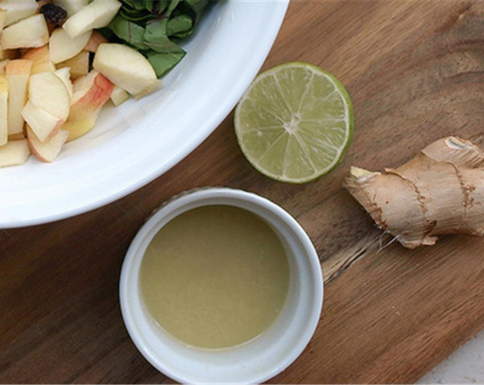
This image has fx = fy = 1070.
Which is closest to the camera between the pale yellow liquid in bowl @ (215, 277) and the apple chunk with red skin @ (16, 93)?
the apple chunk with red skin
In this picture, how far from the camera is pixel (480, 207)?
~49.0 centimeters
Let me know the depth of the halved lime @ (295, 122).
~48.8 centimeters
